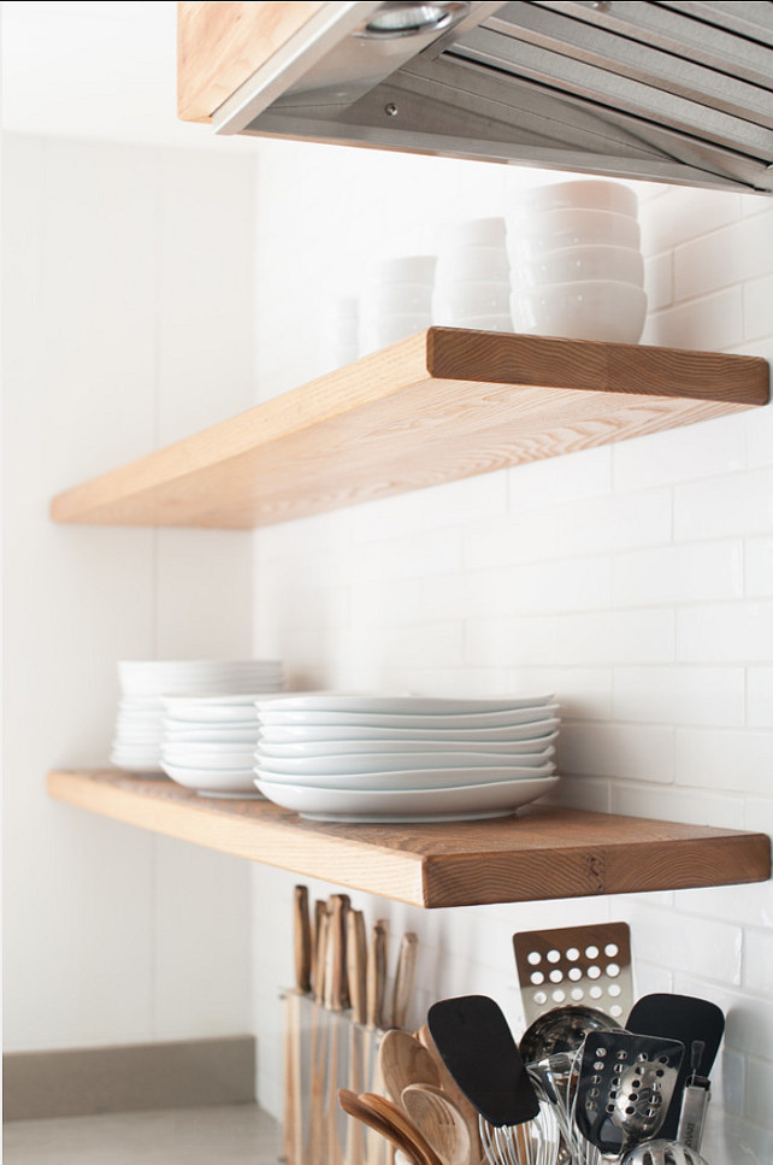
the wooden spoon at (405, 1063) depth (from camera): 2.0 m
the white plate at (407, 801) depth (from camera): 2.0 m
the small white bowl at (582, 311) depth (from camera): 1.9 m
the kitchen utensil at (683, 1029) depth (from camera): 1.9 m
est. length of the white plate at (407, 801): 0.3 m
